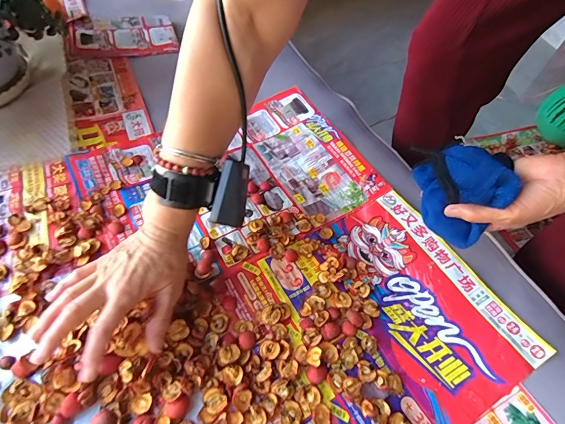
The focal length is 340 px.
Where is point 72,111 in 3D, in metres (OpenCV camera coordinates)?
(-0.357, -0.171, 0.574)

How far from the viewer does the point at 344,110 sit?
626 mm

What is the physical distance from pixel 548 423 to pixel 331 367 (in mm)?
232

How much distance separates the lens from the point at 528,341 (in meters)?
0.399

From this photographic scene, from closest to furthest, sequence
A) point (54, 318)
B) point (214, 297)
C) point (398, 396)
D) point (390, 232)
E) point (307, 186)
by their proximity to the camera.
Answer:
point (54, 318) < point (398, 396) < point (214, 297) < point (390, 232) < point (307, 186)

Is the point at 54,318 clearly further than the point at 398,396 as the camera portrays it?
No

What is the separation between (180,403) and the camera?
327mm

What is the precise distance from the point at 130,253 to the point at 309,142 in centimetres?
34.9

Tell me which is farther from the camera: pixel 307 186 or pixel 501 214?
pixel 307 186

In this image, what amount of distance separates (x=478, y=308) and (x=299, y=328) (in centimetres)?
23.0

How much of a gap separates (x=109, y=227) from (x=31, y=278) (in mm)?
103

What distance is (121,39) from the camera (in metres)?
0.729

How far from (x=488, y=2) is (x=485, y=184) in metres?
0.249

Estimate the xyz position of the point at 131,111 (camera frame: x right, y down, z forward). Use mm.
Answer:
(-265, -176, 590)

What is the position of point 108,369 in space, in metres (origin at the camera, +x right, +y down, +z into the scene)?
(-0.180, 0.163, 0.349)

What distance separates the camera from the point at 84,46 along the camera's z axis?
69.5 centimetres

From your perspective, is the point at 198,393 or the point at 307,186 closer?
the point at 198,393

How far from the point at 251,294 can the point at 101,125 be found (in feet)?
1.285

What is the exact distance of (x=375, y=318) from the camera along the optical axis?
412mm

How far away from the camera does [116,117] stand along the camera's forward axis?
580 millimetres

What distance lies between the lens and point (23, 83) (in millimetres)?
601

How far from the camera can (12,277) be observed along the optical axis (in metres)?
0.406

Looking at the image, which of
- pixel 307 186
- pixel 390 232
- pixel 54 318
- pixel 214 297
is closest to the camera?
pixel 54 318
